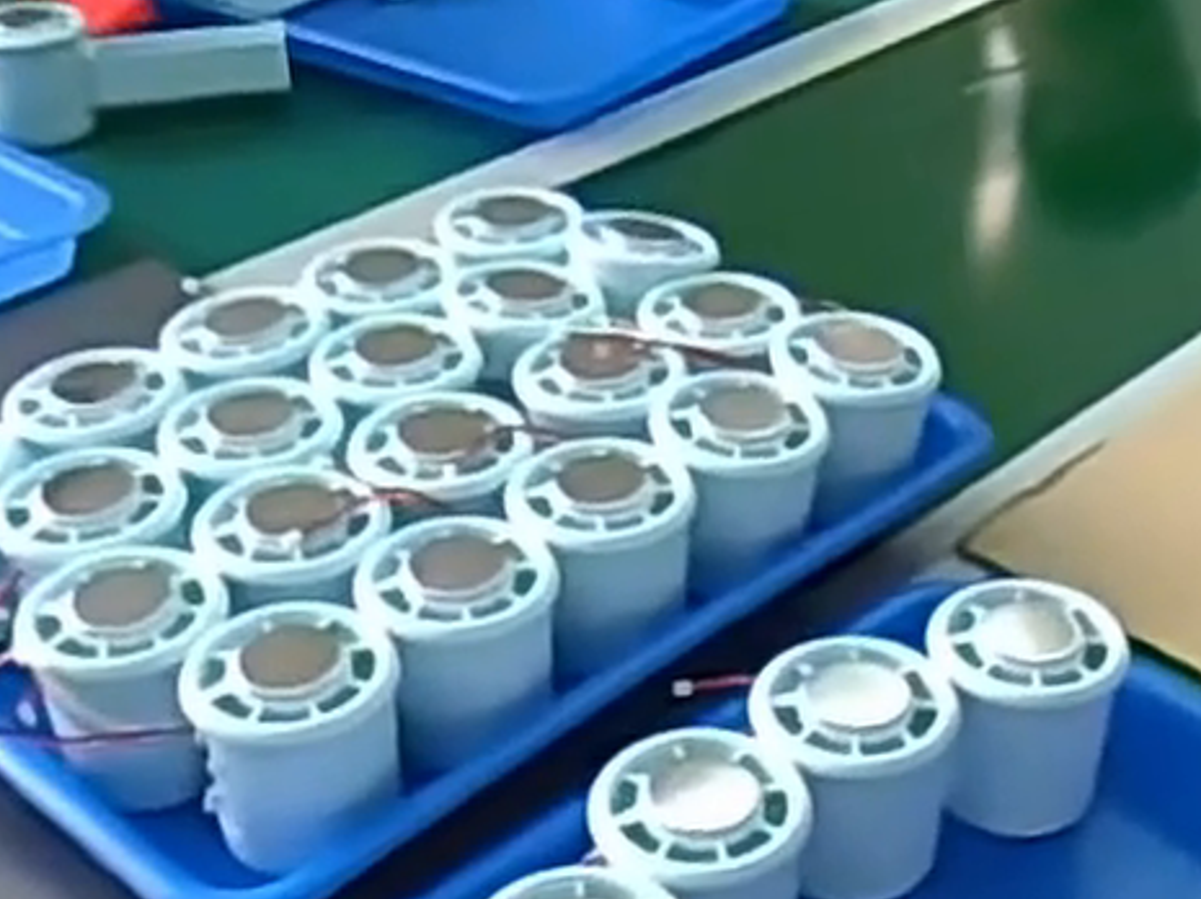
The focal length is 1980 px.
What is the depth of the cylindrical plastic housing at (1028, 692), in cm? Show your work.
Edge pixels: (1028, 579), (1028, 839)
Physical span ≈ 7.5 cm
Apparent span = 839 − 579 = 260 px
Depth = focal length × physical span ÷ apparent span = 1980 × 7.5 ÷ 260 = 57.1 cm
